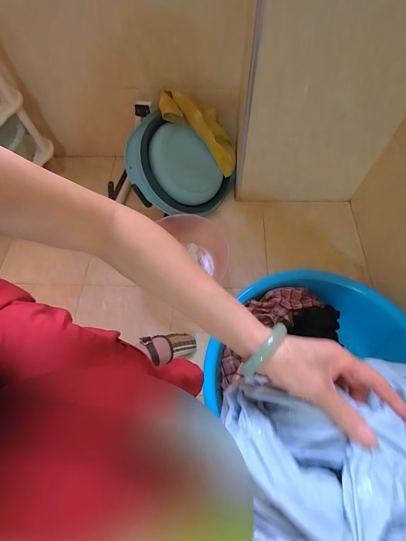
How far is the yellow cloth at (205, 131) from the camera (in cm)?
87.4
